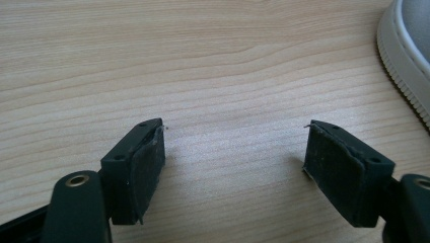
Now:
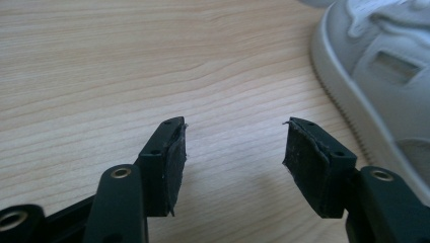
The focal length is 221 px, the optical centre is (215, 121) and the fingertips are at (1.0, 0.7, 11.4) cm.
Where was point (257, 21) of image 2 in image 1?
[312, 5]
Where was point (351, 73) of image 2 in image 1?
out of view
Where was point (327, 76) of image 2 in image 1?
[397, 67]
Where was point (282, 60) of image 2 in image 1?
[342, 48]
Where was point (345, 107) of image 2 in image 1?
[420, 105]
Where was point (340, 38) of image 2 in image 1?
[422, 23]
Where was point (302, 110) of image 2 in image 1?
[365, 105]
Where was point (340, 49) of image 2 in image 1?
[420, 35]
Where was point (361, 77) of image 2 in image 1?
out of view
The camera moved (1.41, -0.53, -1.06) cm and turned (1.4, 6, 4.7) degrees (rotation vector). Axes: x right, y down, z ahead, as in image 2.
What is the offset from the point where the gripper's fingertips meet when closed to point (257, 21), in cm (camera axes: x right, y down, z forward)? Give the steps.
In image 1: (312, 5)
Lens distortion: small
Corrected for the turn = (312, 5) rotated by (-1.4, -6, -4.7) degrees = (276, 10)
Disparity in x = 276 - 257 = 19 px
Pixels from centre = 276 - 215 = 61 px
Depth = (focal length * move right - pixels from centre * move ahead) / disparity = (221 * 1.41 - 61 * (-1.06)) / 19 = (311.61 - (-64.66)) / 19 = 376.27 / 19 = 19.8 cm
Right of the camera = (x - centre x) * depth / focal length = (257 - 215) * 19.8 / 221 = 3.8 cm
Down from the camera = (y - centre y) * depth / focal length = (21 - 121) * 19.8 / 221 = -9.0 cm
Offset = (right, down, depth) - fingertips = (3.8, -9.0, 19.8) - (1.0, 0.7, 11.4) = (2.8, -9.7, 8.4) cm
If I closed now, would that point be between the fingertips? no
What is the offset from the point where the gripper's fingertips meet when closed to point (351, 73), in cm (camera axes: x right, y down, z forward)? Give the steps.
In image 1: out of view, so can't triangulate
Depth by eye: about 12.8 cm
Right of the camera = (x - centre x) * depth / focal length = (351 - 215) * 12.8 / 221 = 7.9 cm
Down from the camera = (y - centre y) * depth / focal length = (73 - 121) * 12.8 / 221 = -2.8 cm
Offset = (right, down, depth) - fingertips = (7.9, -2.8, 12.8) - (1.0, 0.7, 11.4) = (6.9, -3.5, 1.4) cm
If I closed now, would that point be between the fingertips? no
